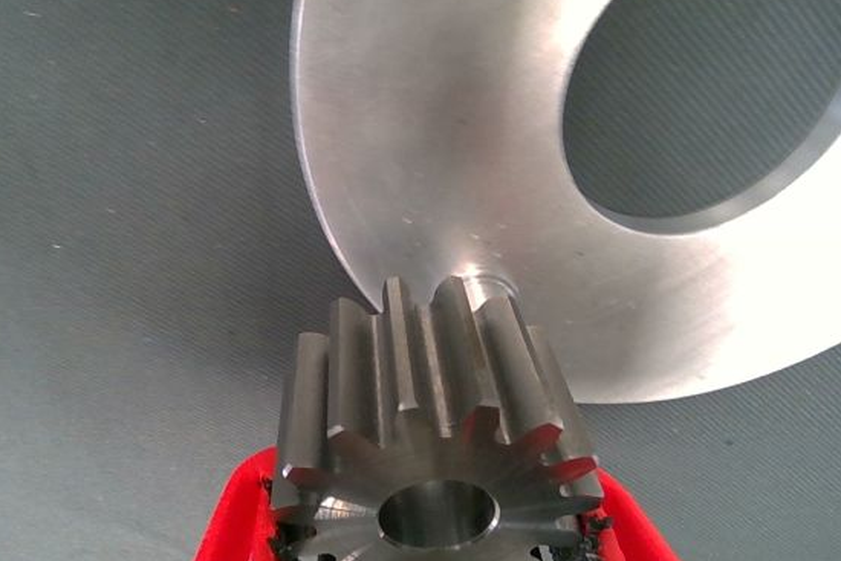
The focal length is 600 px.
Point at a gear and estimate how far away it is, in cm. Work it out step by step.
Pixel: (436, 459)
Endpoints: (273, 501), (565, 384)
Apparent size = √((565 - 273)² + (501 - 384)²) = 315 px
Real size ≈ 4.0 cm
Depth = focal length × real size / apparent size = 600 × 4.0 / 315 = 7.6 cm
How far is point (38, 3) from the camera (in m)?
0.090
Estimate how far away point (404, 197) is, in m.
0.103
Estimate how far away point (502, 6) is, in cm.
8.7
